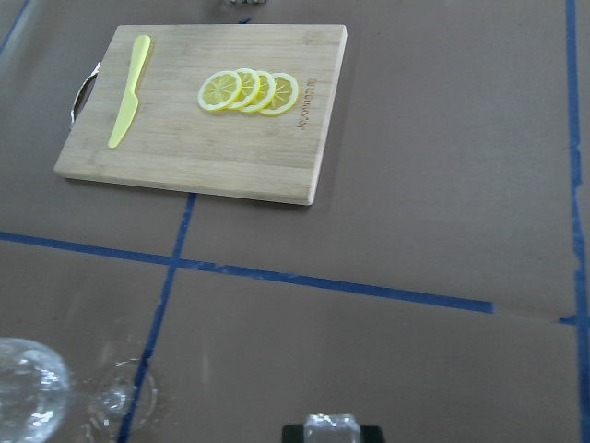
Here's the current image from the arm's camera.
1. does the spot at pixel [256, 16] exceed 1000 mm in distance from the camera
No
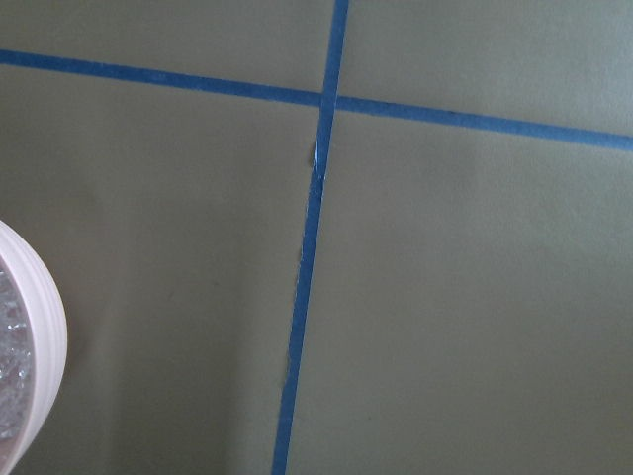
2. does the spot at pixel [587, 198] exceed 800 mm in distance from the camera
No
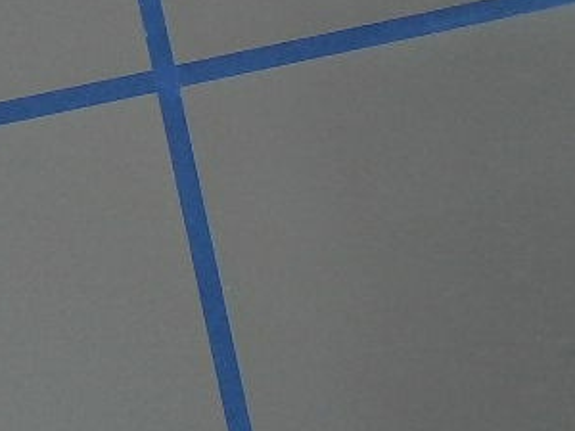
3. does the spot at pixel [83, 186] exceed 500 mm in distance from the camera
No
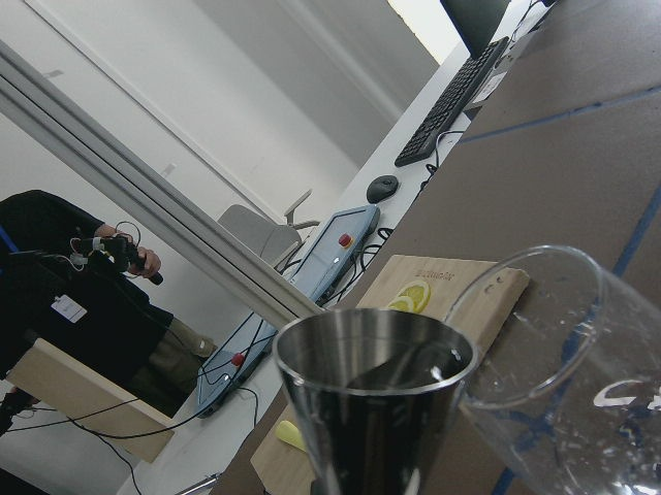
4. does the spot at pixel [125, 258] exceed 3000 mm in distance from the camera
No
